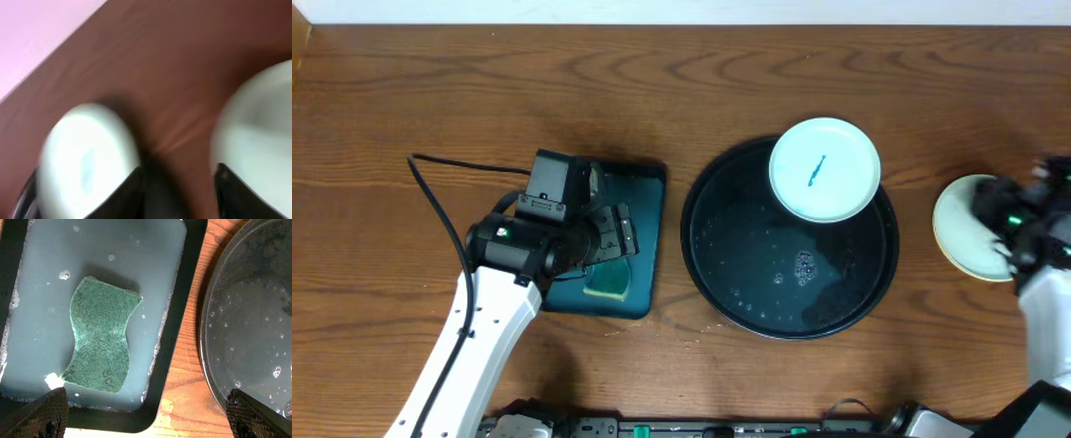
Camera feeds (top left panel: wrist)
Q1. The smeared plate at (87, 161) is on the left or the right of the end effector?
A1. left

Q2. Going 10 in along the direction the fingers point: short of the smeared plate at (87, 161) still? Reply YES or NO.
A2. NO

